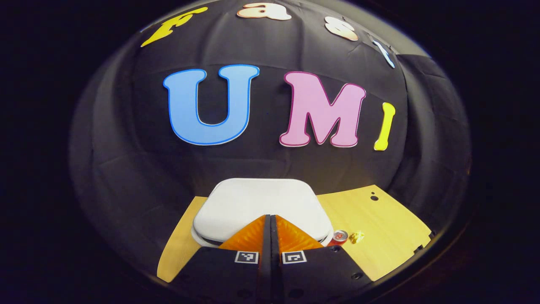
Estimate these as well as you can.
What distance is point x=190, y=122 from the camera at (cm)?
Looks like 38.3 centimeters.
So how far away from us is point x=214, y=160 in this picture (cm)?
The camera is 48.3 centimeters from point x=214, y=160.
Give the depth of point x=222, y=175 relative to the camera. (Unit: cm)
About 52.8 centimeters from the camera.
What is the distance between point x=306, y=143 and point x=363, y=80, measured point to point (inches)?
16.6 inches
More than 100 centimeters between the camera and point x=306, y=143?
nope
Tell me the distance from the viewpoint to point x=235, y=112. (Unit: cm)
Roughly 40.0 centimeters.
